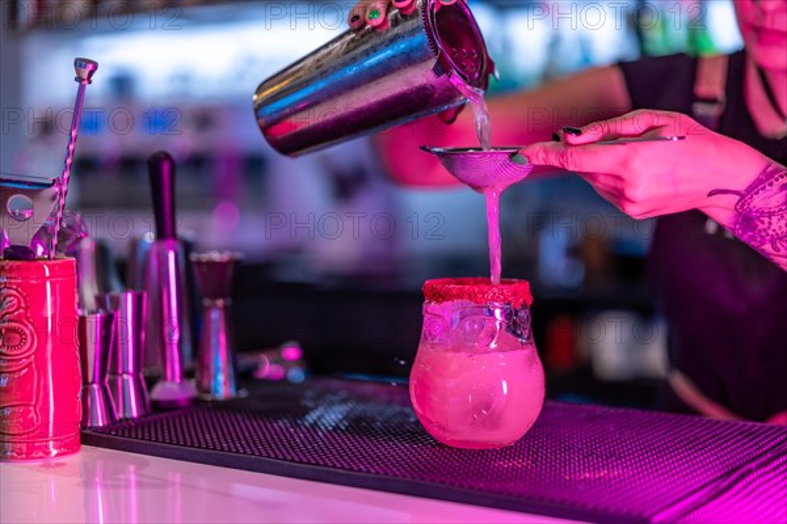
The red decorated cup near (476,363) is roughly 0.088 m across.
The picture puts the stainless steel tool near (500,163) at a depth of 1.076 m.
Lengthwise, the jigger near (215,325) comes in at around 0.123 m.
